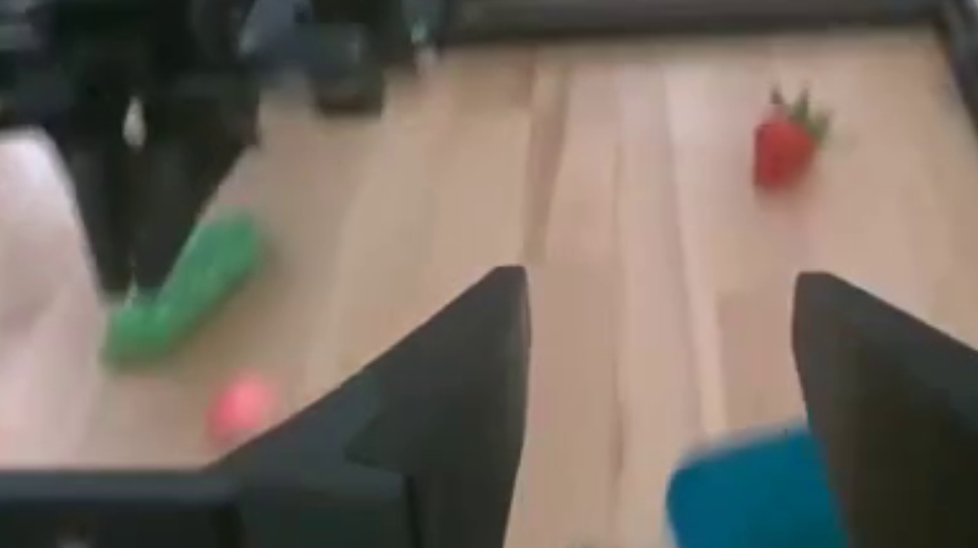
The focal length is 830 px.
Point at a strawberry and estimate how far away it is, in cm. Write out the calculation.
Position in the image: (791, 133)
Edge pixels: (762, 188), (807, 97)
Span in the image = √((807 − 762)² + (188 − 97)²) = 102 px
Actual span ≈ 5.0 cm
Distance from the camera = focal length × actual span / span in the image = 830 × 5.0 / 102 = 40.7 cm
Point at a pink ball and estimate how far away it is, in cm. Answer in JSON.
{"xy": [242, 409], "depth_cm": 33.2}
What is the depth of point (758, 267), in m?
0.389
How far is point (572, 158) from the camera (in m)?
0.447
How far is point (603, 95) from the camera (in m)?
0.477
